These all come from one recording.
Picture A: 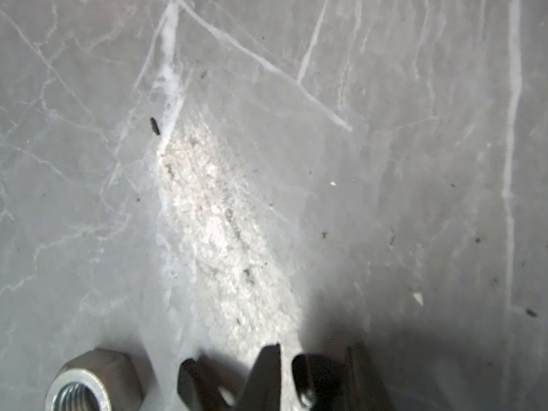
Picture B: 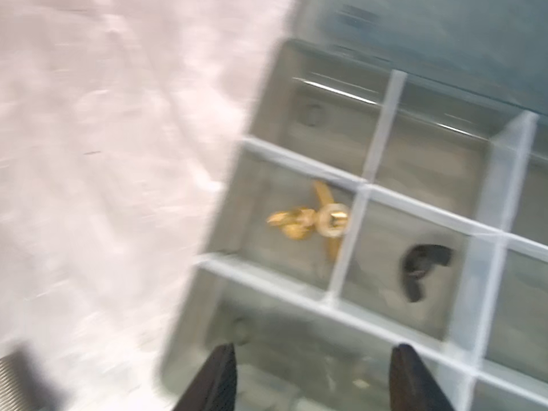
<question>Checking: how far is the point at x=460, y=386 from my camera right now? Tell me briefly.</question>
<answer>Approximately 189 millimeters.</answer>
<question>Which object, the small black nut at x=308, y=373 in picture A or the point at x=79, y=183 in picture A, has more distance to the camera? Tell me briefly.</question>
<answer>It's the point at x=79, y=183 in picture A.</answer>
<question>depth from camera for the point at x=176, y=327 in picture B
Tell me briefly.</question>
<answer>About 225 millimeters.</answer>
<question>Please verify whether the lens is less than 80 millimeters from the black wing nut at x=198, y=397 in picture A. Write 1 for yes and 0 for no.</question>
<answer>0</answer>
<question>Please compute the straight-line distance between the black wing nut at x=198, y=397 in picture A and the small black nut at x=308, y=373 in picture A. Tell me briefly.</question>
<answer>About 31 millimeters apart.</answer>
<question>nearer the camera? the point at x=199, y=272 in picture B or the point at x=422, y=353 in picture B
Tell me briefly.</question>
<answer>Closer: the point at x=422, y=353 in picture B</answer>
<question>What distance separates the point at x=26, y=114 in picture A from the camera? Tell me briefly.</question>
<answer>Maybe 147 millimeters.</answer>
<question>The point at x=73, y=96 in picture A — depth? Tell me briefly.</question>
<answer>The point at x=73, y=96 in picture A sits about 139 millimeters away.</answer>
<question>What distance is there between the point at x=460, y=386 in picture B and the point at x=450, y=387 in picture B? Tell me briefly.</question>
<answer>roughly 7 millimeters</answer>
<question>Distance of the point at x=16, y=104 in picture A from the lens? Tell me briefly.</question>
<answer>Roughly 148 millimeters.</answer>
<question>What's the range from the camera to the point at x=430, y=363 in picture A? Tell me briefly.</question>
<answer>Roughly 103 millimeters.</answer>
